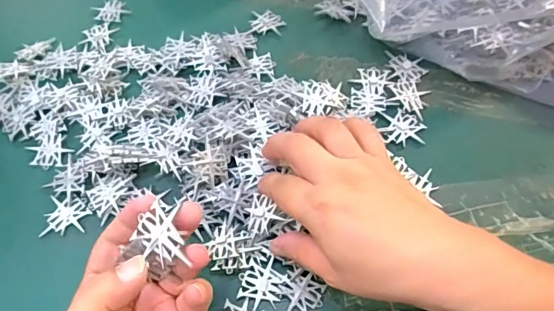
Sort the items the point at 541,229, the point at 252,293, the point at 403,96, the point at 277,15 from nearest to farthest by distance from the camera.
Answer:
the point at 252,293, the point at 541,229, the point at 403,96, the point at 277,15

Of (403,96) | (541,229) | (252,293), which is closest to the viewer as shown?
(252,293)

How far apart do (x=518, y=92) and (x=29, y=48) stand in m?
0.44

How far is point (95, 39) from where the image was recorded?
41.9 centimetres

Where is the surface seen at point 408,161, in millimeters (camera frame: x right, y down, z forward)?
(103, 5, 357)

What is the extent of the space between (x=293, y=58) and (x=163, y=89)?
12.3 cm

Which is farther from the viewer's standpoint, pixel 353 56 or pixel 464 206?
pixel 353 56

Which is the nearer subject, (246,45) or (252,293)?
(252,293)

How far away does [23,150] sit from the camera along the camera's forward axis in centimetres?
35.8

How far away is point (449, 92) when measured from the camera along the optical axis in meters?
0.39

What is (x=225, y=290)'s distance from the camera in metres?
0.30

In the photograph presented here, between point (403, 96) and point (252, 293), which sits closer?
point (252, 293)

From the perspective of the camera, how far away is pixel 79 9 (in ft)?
1.46

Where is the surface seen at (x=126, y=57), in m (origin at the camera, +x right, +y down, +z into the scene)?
(-0.142, -0.092, 0.401)

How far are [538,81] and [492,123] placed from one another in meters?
0.05

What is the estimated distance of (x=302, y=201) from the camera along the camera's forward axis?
257mm

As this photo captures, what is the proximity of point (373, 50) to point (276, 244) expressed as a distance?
0.21m

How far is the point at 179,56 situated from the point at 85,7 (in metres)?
0.14

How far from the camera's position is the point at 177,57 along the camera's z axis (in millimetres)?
393

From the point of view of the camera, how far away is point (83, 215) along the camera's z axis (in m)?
0.33

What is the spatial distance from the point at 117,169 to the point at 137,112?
5.6cm

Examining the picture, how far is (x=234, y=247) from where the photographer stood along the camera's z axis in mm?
306

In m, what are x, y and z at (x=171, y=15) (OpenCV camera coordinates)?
(-0.107, -0.140, 0.436)
